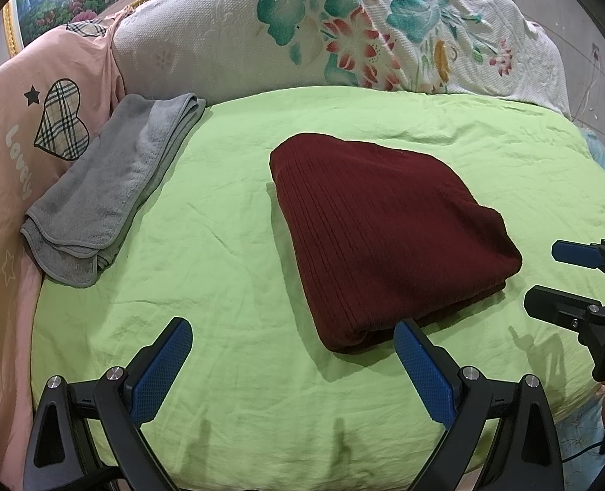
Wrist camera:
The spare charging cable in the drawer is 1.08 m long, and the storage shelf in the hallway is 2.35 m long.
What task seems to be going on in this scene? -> A robot appears to be folding or handling cloth items.
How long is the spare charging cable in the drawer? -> The spare charging cable is 1.08 m long.
Please report the distance between the lens and the point at <476, 276>. Answer in centimeters. -> About 19.2 cm from the camera.
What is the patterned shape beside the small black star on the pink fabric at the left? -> A plaid heart
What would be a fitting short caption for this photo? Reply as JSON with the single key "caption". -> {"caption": "Robot grippers in front of folded fabric items on a padded surface"}
Give the depth of the light green sheet located at <224, 235> relative to the camera. Answer in centimeters. -> The camera is 30.8 cm from the light green sheet located at <224, 235>.
What is the distance between the camera and the dark red ribbed garment located at <384, 235>, in centimeters? -> Approximately 20.3 cm.
I'm trying to tell which is farther from the camera, the folded grey towel located at <110, 186> or the white floral blanket located at <339, 35>. -> The white floral blanket is more distant.
